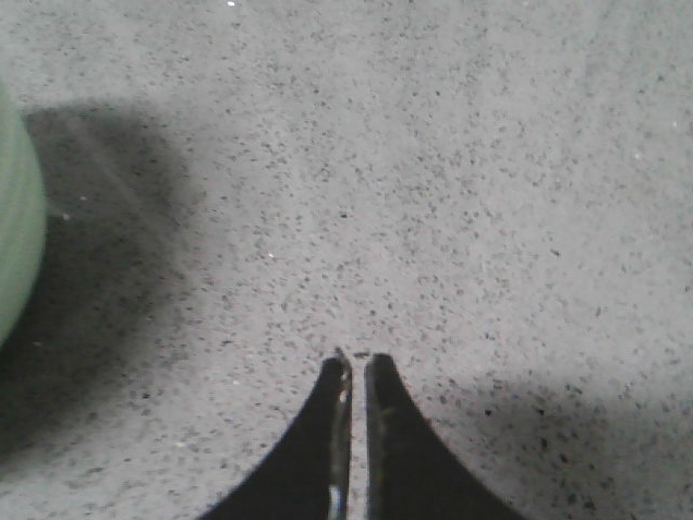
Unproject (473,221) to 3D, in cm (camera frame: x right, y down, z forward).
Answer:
(5.5, -1.6, 22.8)

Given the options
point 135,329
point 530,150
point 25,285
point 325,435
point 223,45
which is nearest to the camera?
point 325,435

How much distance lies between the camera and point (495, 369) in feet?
0.637

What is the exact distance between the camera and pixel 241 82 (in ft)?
0.976

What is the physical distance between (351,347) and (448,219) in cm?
7.1

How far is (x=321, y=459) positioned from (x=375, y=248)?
157 mm

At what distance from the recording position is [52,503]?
0.631 ft

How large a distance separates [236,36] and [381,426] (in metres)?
0.293

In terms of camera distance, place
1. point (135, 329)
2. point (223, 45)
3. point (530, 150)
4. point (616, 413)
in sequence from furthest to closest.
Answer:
point (223, 45) > point (530, 150) > point (135, 329) > point (616, 413)

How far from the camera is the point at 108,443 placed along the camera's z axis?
0.201 metres

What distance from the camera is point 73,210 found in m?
0.264

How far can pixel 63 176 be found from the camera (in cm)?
27.8

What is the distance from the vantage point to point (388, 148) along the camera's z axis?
0.257m

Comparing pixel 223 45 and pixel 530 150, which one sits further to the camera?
pixel 223 45

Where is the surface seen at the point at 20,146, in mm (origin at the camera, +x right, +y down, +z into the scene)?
(-116, -40, 192)

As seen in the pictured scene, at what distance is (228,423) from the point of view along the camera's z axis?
0.650 ft

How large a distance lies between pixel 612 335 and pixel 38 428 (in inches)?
8.56

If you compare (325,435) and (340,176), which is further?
(340,176)

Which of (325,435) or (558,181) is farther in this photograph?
(558,181)

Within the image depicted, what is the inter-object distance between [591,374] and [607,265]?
46 mm

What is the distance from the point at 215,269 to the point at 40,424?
0.088m

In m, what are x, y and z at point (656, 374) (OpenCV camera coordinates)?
(0.107, 0.039, 0.186)

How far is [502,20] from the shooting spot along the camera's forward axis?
294mm
